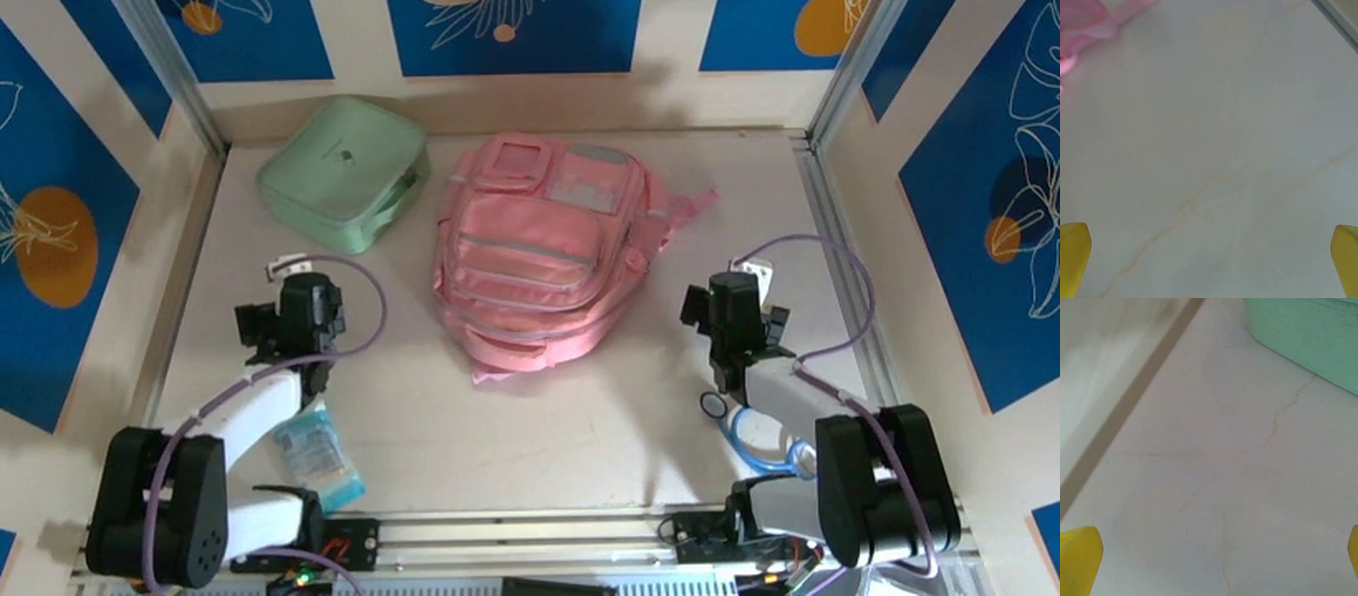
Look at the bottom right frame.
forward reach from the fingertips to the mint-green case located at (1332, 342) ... 15 centimeters
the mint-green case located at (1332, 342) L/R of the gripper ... right
